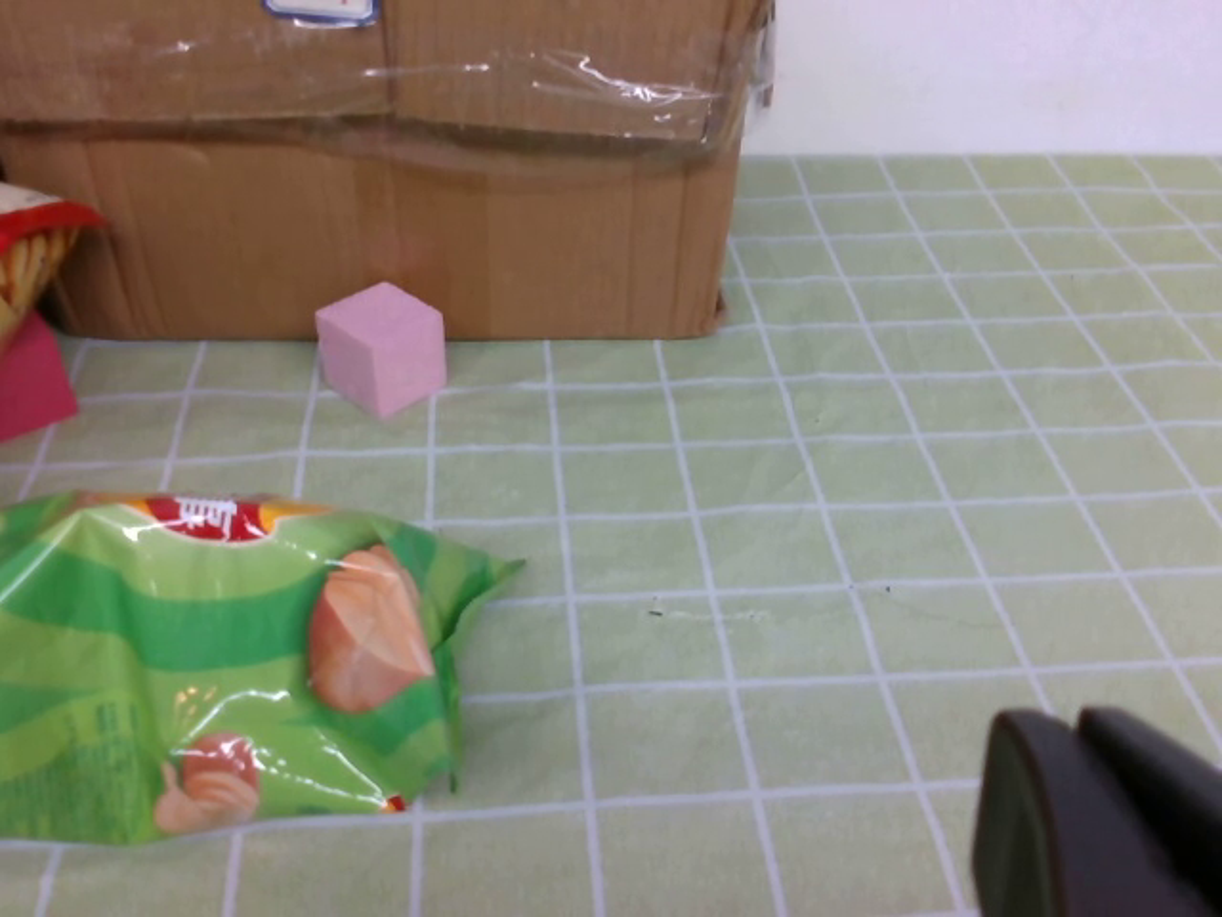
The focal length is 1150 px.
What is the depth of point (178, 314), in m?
0.489
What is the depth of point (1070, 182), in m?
0.641
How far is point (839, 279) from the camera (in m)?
0.559
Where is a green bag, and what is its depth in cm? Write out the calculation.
Position in the image: (212, 671)
Edges: (260, 501), (260, 816)
Size in pixels = 816 - 501 = 315 px
Physical size ≈ 8.8 cm
Distance = focal length · physical size / size in pixels = 1150 · 8.8 / 315 = 32.1 cm
